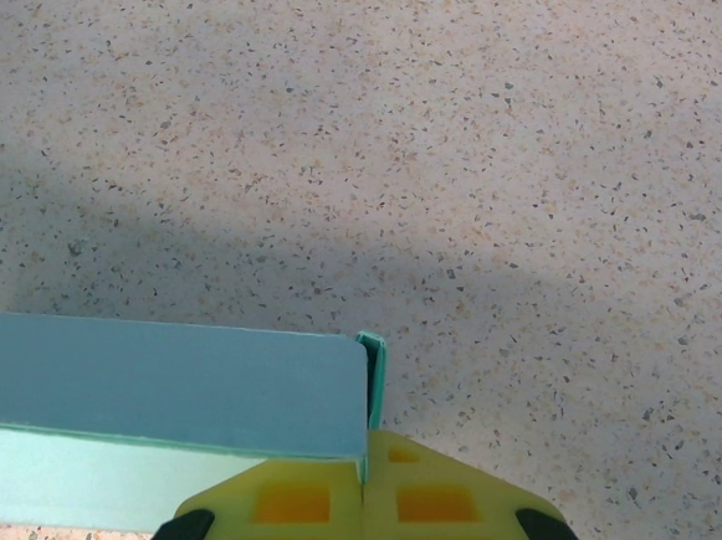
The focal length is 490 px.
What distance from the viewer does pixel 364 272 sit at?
0.215m

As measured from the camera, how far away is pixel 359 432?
79 mm

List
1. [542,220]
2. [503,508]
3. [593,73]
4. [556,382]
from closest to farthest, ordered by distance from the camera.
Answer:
[503,508]
[556,382]
[542,220]
[593,73]

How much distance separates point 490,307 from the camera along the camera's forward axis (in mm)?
211

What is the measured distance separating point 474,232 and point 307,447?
0.535ft

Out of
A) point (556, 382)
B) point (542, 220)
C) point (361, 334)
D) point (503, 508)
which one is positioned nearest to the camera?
point (503, 508)

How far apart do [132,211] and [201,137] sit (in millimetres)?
48

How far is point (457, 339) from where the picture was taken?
206 mm

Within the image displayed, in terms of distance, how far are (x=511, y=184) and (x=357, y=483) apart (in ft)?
0.620

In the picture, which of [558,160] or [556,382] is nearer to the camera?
[556,382]

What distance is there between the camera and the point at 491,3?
0.864 ft

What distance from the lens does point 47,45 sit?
24.9cm

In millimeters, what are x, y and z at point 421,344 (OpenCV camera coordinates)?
(26, 31, 205)

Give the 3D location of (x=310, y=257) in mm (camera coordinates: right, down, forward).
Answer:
(-23, -5, 216)

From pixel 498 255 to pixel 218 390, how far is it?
16.2 centimetres

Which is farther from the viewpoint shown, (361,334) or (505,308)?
(505,308)

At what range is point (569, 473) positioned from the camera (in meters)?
0.190

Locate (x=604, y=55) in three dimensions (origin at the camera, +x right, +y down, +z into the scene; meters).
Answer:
(0.127, -0.112, 0.254)

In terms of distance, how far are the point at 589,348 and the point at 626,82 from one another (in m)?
0.142

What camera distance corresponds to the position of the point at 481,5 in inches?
10.35

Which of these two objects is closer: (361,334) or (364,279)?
(361,334)

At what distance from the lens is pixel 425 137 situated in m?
0.237

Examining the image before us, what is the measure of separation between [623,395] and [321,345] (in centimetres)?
16.0
